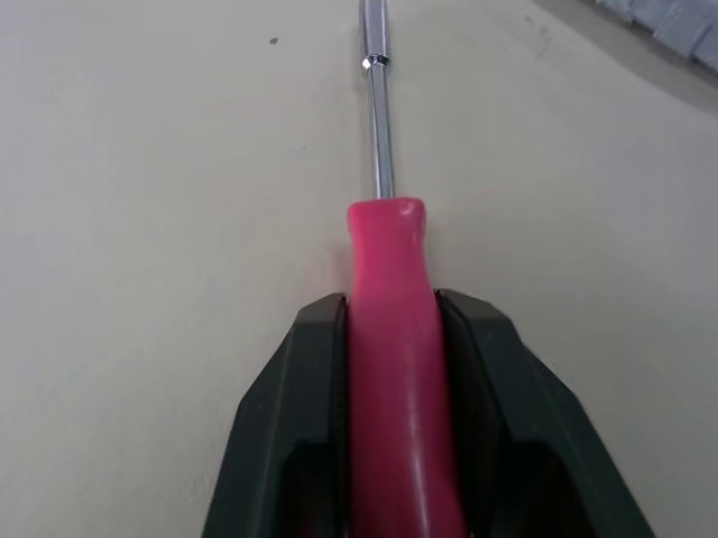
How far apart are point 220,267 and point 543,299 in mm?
75

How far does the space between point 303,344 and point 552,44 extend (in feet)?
0.41

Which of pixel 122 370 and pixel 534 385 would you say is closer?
pixel 534 385

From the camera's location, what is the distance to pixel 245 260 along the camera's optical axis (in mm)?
105

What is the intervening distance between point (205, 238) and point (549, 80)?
0.352 feet

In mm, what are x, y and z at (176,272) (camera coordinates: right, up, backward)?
(-43, -1, -103)

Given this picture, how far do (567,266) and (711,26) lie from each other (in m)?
0.10

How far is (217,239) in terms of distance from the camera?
0.11 metres

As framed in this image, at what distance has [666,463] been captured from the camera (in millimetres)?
82

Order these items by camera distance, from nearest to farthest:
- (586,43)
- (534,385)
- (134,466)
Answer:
(534,385)
(134,466)
(586,43)

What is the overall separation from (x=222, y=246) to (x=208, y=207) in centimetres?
1.1

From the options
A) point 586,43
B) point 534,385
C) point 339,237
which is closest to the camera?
point 534,385

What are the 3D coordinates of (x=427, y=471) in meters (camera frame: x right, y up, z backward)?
(0.011, -0.031, -0.067)

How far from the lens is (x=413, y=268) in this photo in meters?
0.09

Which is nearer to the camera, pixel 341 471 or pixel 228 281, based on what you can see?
pixel 341 471

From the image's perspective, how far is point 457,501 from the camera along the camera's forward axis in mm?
67

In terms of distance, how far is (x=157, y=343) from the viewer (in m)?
0.10

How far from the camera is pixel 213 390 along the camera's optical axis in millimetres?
91

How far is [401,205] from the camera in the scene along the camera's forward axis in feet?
0.31

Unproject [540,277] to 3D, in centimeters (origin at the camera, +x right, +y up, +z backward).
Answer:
(4.2, -0.2, -10.0)

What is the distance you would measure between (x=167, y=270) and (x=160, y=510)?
5.1cm

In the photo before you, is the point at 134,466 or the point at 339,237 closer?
the point at 134,466

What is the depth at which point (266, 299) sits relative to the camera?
0.10 m
